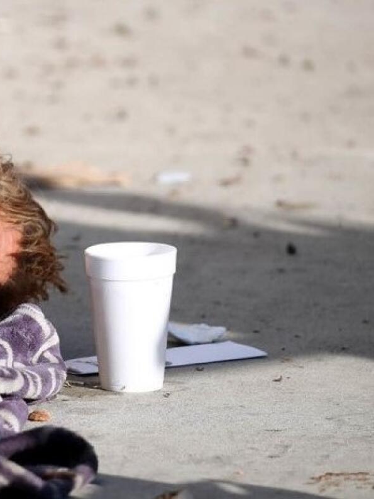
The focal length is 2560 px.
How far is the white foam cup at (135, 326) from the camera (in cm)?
624.2
